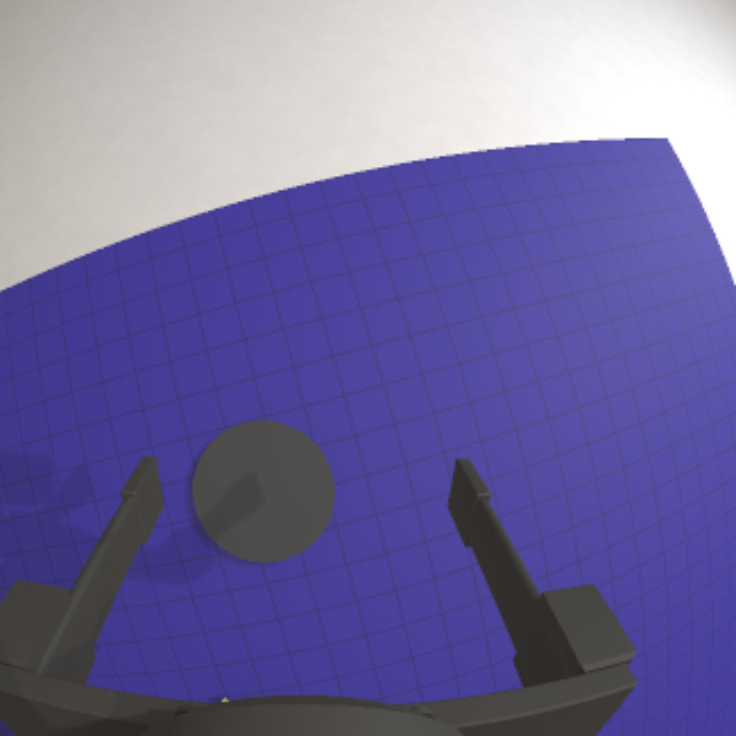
deeper of the surface at (454,637) and the surface at (696,338): the surface at (696,338)
deeper of the surface at (612,544) and the surface at (508,32): the surface at (508,32)
deeper of the surface at (533,245) and the surface at (281,642): the surface at (533,245)
the coaster at pixel (263,492) observed depth: 0.263 m
the surface at (411,266) observed depth: 0.298 m
